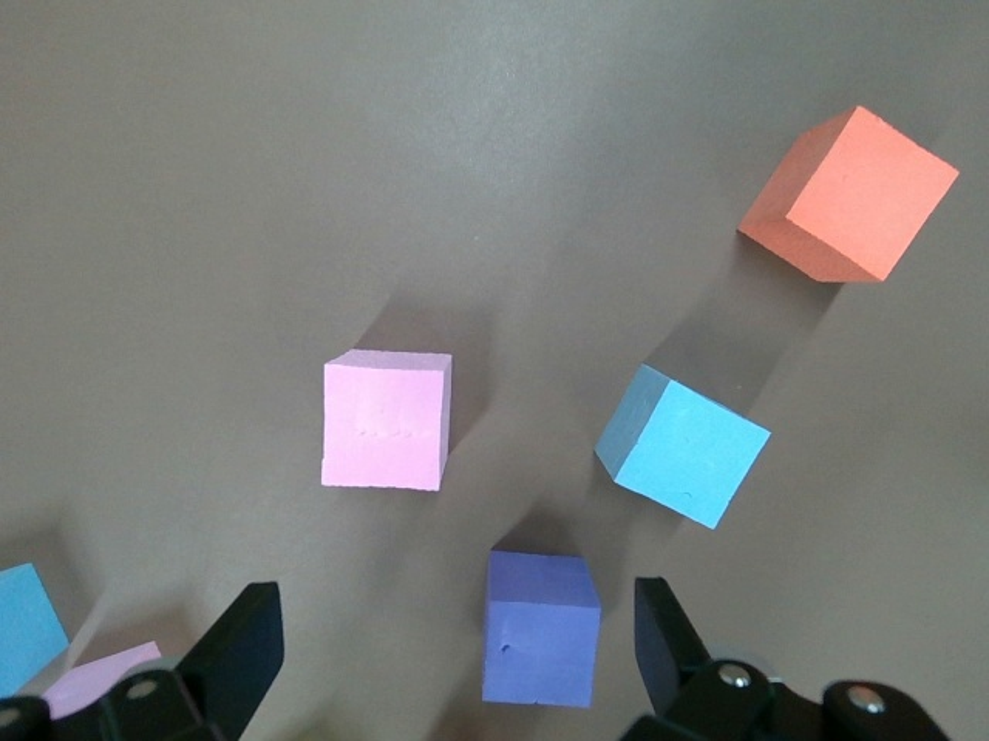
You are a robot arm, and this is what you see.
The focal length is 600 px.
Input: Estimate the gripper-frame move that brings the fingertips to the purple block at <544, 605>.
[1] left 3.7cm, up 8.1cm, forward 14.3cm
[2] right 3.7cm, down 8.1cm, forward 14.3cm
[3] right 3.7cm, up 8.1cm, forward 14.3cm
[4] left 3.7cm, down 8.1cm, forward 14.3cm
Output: [2]
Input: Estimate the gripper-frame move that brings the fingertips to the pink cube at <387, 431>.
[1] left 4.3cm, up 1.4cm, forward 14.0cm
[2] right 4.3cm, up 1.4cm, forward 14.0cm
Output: [1]
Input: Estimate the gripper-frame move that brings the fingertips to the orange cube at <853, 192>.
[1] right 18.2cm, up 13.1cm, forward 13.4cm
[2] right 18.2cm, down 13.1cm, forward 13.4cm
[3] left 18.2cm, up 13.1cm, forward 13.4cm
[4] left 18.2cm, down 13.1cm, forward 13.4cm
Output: [1]
